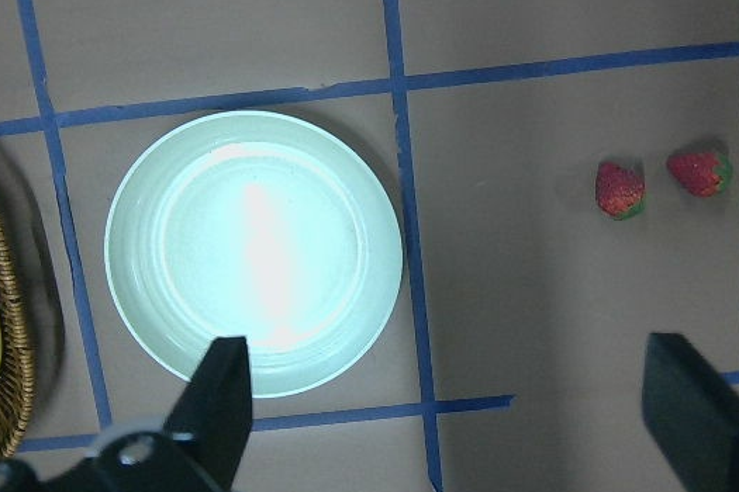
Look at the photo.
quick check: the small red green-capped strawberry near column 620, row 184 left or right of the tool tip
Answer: Right.
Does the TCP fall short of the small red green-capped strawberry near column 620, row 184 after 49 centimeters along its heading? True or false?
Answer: False.
